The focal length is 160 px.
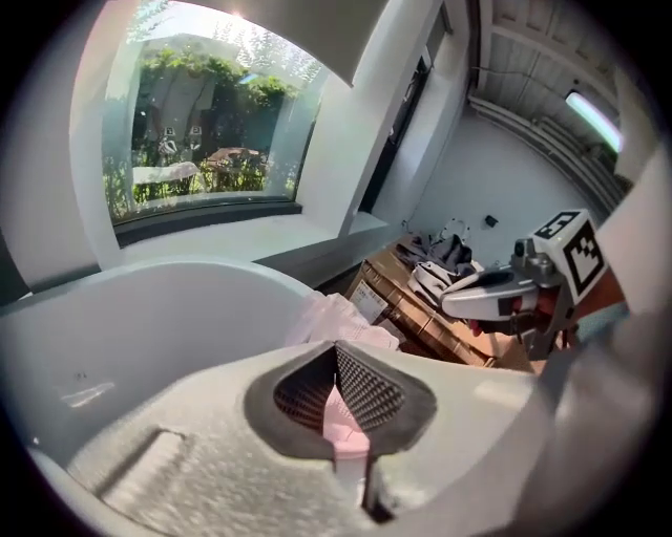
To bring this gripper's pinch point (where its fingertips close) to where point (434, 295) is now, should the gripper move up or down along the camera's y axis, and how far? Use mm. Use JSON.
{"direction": "down", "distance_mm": 31}

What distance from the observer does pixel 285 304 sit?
0.292 metres

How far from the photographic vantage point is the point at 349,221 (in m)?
0.779

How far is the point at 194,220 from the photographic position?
18.82 inches

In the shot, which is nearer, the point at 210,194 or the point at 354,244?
the point at 210,194

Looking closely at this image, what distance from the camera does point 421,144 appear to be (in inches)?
41.51

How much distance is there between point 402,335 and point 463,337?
158mm

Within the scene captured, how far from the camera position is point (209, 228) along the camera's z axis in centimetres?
52.3

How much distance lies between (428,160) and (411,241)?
132.7 centimetres

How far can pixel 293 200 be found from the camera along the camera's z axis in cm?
88.9

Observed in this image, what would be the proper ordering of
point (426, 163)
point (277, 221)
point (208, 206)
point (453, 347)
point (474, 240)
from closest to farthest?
point (453, 347) → point (208, 206) → point (277, 221) → point (426, 163) → point (474, 240)

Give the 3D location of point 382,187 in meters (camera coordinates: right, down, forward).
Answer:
(0.437, -0.719, 1.378)

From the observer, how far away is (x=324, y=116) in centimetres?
60.6

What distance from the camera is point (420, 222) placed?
2.600 metres

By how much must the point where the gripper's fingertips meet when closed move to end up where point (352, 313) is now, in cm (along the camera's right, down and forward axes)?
(1.9, 2.8, 14.4)

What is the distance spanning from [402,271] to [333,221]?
0.429m

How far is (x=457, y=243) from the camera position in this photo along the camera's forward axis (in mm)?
479

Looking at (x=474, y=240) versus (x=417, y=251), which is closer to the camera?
(x=417, y=251)

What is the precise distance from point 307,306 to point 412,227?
2.923 metres

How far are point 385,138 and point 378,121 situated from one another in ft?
0.320

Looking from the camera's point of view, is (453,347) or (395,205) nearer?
(453,347)

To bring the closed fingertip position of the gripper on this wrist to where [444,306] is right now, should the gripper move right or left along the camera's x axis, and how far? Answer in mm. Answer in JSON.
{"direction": "right", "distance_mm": 114}

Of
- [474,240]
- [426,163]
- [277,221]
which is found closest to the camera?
[277,221]

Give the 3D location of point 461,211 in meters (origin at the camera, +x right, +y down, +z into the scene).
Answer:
(2.052, -0.858, 2.142)

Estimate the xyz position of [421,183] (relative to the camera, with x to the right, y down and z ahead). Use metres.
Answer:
(0.951, -0.900, 1.537)

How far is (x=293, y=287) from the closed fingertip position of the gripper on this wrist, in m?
0.213

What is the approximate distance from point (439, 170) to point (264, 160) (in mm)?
2707
